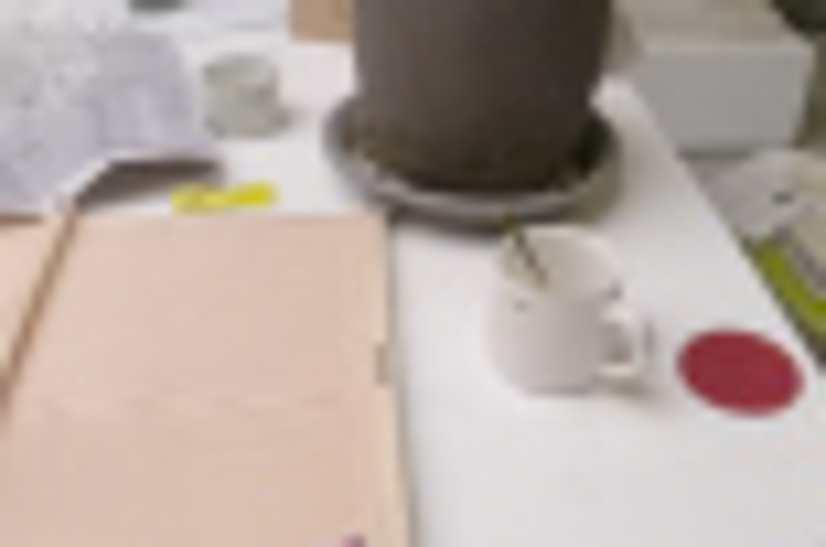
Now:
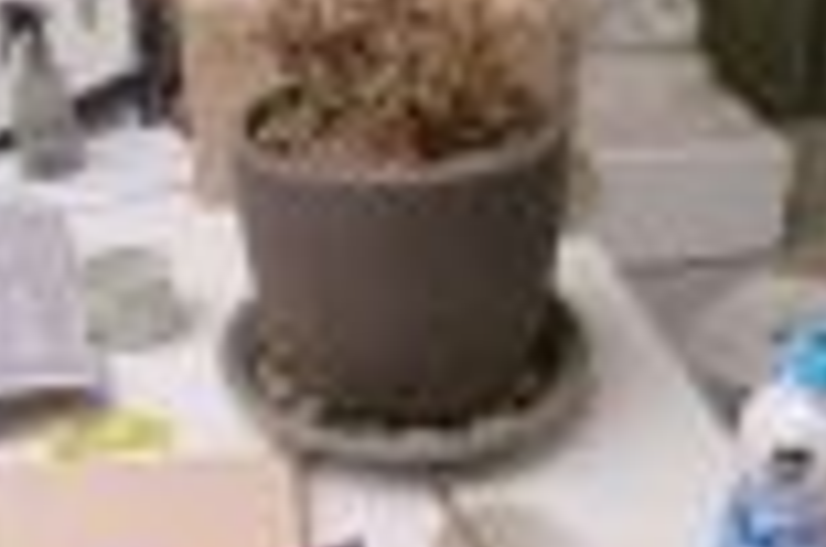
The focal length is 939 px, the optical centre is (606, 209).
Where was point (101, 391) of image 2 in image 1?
[219, 163]
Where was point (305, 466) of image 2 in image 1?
[392, 221]
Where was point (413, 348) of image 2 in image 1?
[486, 130]
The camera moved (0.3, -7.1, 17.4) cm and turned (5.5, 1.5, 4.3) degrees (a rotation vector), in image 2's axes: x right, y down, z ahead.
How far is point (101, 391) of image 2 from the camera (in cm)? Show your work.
In image 1: (219, 163)
Lens distortion: too large to triangulate
Depth ≈ 62.7 cm
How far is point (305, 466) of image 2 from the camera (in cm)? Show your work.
In image 1: (392, 221)
Lens distortion: too large to triangulate
Depth ≈ 58.3 cm
